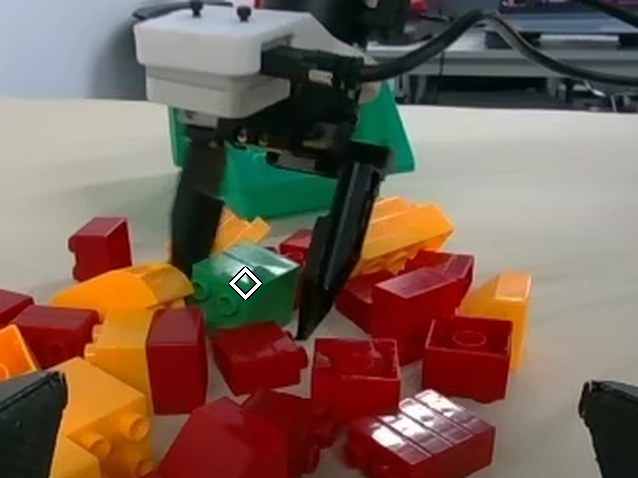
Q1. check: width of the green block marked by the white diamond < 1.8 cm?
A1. No.

